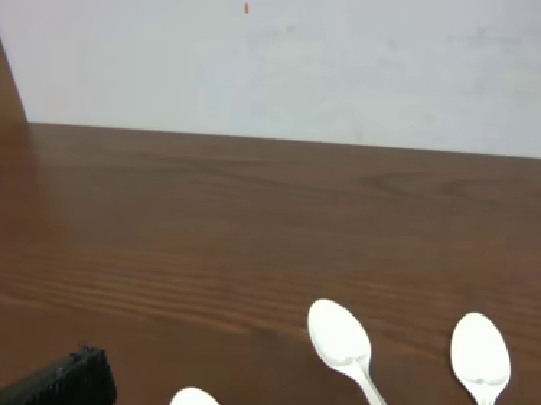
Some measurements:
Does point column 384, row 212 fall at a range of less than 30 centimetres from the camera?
No.
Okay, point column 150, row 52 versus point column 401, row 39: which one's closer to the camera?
Point column 401, row 39.
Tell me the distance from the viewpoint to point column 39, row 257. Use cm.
43.4 centimetres.
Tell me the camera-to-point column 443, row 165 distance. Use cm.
55.4 centimetres.
